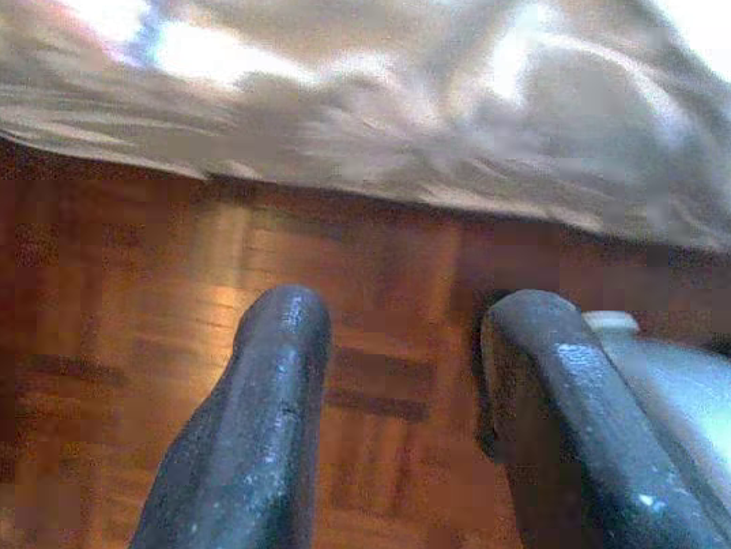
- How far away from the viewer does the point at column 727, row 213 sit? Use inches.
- The camera is 13.1 in from the point at column 727, row 213.
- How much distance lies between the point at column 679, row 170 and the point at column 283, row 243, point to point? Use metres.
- Roughly 0.454 m.
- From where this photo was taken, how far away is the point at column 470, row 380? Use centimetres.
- Estimated at 66.7 cm.
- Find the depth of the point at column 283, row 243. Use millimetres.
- Roughly 657 mm.
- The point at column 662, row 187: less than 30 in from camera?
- yes
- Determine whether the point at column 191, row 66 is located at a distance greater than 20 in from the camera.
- no
